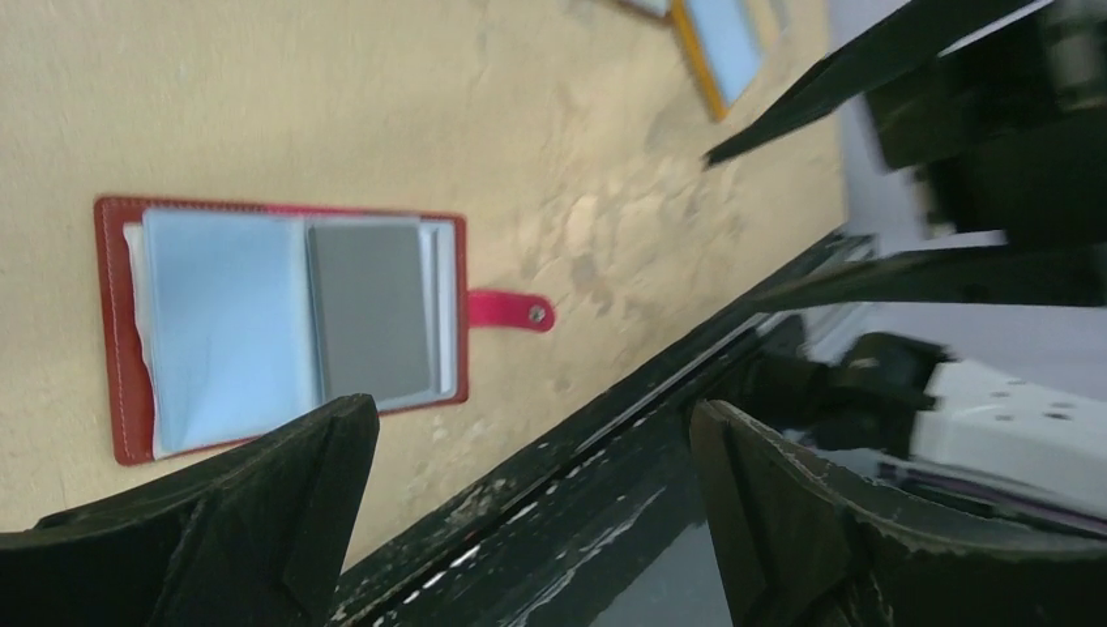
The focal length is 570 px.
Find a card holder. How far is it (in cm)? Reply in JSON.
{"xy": [282, 307], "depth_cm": 24.6}
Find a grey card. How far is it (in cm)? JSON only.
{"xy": [363, 255], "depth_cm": 26.7}
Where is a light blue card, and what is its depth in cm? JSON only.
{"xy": [233, 332], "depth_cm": 23.4}
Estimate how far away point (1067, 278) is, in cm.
18.8
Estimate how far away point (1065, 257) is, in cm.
18.8
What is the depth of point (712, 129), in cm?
45.8
